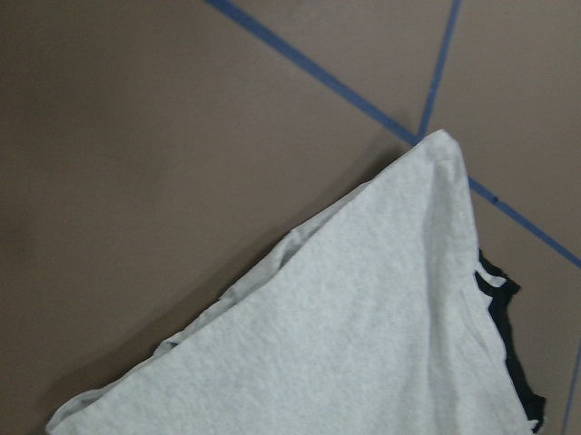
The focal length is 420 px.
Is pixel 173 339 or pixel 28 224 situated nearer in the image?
pixel 28 224

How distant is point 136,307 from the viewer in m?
0.239

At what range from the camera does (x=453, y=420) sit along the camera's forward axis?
395mm

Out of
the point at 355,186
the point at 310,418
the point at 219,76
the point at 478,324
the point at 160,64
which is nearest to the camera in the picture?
the point at 160,64

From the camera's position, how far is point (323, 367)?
301 millimetres

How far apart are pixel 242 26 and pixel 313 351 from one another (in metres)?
0.220

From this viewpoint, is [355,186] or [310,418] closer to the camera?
[310,418]

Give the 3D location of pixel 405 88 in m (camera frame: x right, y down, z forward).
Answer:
(0.095, -0.109, 0.350)

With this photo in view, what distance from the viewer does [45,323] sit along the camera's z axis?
0.215 metres

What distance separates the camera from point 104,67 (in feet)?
0.734

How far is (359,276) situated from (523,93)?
0.292 meters

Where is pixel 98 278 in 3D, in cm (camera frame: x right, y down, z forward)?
(-10.4, 3.2, 22.7)

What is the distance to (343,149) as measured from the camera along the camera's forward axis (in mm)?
316

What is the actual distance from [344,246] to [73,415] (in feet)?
0.634

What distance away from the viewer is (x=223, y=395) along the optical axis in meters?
0.254

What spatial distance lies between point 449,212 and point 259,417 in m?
0.223

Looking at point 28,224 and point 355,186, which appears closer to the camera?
point 28,224

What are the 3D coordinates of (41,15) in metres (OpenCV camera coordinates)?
(-0.123, -0.101, 0.207)

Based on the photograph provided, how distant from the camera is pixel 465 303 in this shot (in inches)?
15.80

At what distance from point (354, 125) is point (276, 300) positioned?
0.145 m

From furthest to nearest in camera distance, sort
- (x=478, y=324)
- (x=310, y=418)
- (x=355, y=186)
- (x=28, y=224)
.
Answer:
(x=478, y=324) → (x=355, y=186) → (x=310, y=418) → (x=28, y=224)

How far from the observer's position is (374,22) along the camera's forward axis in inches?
12.95

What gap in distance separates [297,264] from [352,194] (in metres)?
0.071
